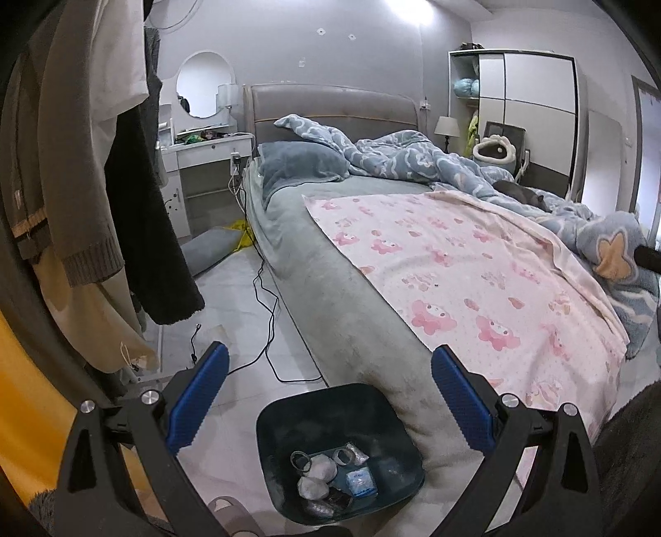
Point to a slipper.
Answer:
(229,510)

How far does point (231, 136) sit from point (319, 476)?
1672 mm

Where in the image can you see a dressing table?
(206, 165)

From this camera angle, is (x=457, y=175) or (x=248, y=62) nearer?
(x=457, y=175)

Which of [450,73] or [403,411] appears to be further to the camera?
[450,73]

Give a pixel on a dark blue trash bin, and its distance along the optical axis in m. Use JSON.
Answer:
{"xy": [289, 417], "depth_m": 0.380}

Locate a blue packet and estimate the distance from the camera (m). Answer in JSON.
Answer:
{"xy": [359, 483], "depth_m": 0.427}

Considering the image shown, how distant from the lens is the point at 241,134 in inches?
54.52

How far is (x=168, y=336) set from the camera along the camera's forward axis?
0.835 metres

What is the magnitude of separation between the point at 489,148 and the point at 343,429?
233.1 cm

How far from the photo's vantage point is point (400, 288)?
376mm

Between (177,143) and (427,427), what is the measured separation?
6.197ft

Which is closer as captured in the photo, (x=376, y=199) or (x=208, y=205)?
(x=376, y=199)

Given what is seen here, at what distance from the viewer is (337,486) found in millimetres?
426

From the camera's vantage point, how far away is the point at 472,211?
63.3 cm

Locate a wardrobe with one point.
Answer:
(524, 111)

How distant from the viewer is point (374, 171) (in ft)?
3.742

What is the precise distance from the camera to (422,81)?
187.1 centimetres

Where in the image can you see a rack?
(160, 352)

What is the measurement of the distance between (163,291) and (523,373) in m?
0.652

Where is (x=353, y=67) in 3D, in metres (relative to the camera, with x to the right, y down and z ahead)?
(0.211, -1.730, 1.604)

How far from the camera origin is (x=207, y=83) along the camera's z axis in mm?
1261

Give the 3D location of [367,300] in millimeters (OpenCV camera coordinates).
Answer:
(62, 43, 399)
